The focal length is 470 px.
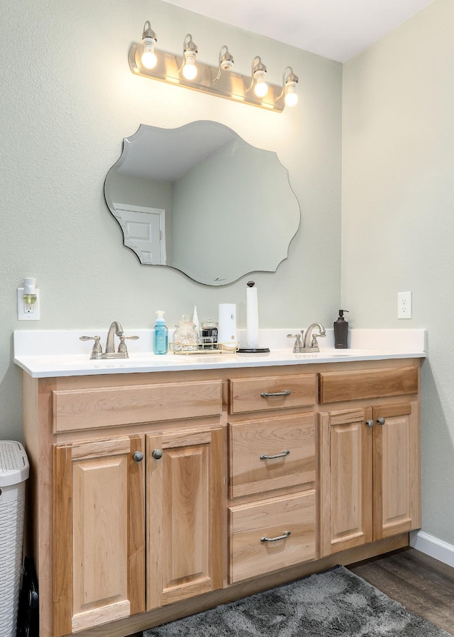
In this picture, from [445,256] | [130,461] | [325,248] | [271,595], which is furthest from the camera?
[325,248]

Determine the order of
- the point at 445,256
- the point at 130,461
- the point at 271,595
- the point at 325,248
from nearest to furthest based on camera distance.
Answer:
1. the point at 130,461
2. the point at 271,595
3. the point at 445,256
4. the point at 325,248

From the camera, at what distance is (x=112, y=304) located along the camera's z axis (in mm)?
1863

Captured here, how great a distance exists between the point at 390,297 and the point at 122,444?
1.41 m

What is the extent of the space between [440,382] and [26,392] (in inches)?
62.8

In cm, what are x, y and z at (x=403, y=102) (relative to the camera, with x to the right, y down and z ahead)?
(79, -97, 210)

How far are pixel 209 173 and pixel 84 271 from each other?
28.0 inches

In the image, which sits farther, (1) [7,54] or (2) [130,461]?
(1) [7,54]

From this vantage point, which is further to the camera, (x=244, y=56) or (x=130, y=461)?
(x=244, y=56)

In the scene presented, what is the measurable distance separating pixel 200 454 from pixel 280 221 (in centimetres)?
124

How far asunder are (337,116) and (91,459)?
2.07 m

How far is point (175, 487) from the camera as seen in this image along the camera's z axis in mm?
1415

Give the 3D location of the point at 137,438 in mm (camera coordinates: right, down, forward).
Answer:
(-262, 352, 1364)

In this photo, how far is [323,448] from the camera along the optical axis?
1.71 meters

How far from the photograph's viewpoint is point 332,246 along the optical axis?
2424mm

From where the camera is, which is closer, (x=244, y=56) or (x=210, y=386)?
(x=210, y=386)

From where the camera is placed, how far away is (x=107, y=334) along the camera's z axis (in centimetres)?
181

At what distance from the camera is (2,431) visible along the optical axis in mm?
1648

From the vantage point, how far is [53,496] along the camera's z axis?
125 centimetres

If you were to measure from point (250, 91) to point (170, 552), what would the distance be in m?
1.92

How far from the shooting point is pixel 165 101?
198cm

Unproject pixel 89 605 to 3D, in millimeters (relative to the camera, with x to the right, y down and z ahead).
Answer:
(-381, 794, 1292)

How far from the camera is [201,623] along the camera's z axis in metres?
1.46
